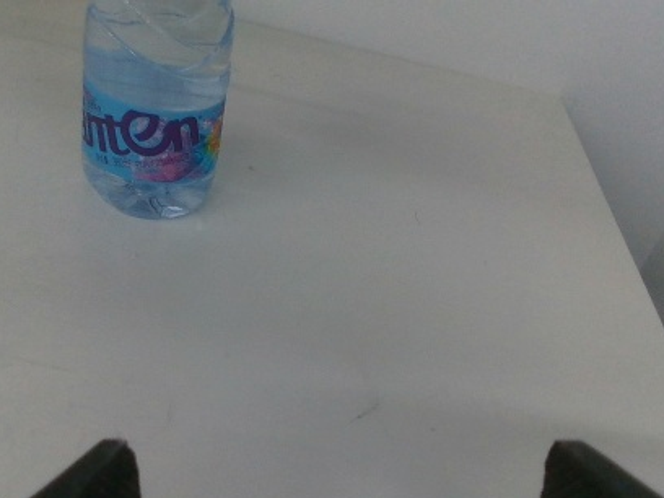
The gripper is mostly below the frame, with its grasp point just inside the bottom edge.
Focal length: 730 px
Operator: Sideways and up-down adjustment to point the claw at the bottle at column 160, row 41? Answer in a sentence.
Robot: It needs 3 in to the left and 2 in up.
